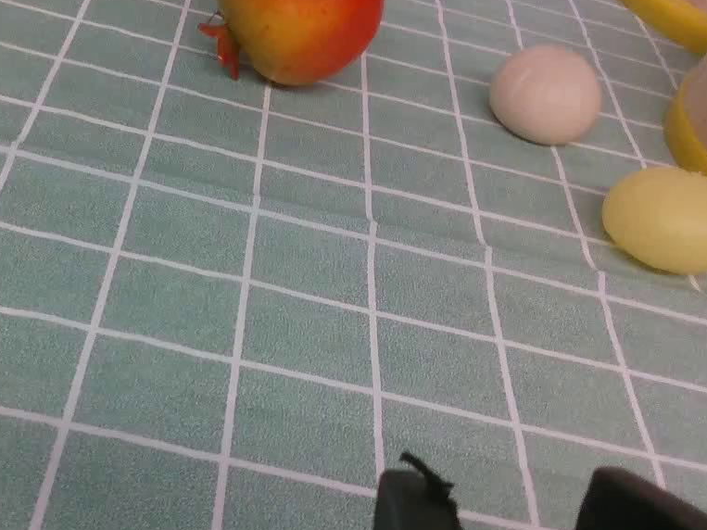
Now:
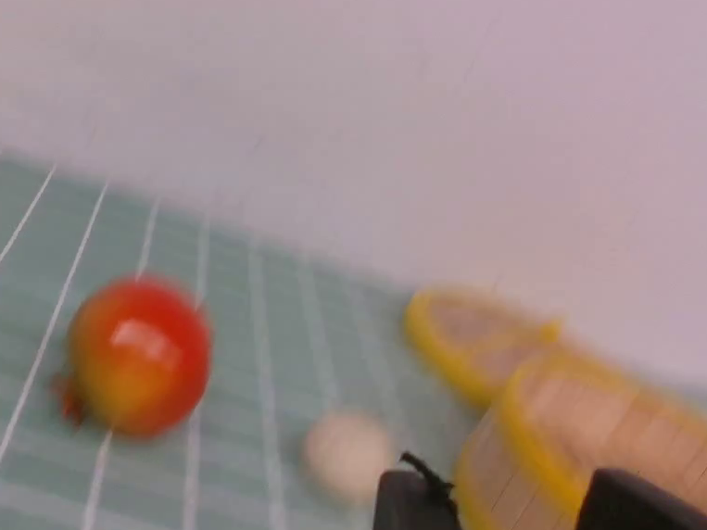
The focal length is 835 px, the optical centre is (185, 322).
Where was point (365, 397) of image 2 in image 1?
[565, 34]
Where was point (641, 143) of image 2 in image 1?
out of view
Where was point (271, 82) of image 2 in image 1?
out of view
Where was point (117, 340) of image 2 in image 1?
out of view
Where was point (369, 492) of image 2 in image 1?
[574, 127]
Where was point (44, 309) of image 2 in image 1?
out of view
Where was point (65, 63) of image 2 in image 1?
out of view
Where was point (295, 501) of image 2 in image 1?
[485, 144]
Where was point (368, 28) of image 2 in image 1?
out of view
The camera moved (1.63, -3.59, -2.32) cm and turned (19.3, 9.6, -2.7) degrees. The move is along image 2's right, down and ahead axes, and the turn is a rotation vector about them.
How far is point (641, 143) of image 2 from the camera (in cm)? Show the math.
In image 1: out of view, so can't triangulate
Depth ≈ 65.3 cm
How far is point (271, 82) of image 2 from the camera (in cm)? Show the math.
In image 1: out of view, so can't triangulate
Depth ≈ 65.1 cm
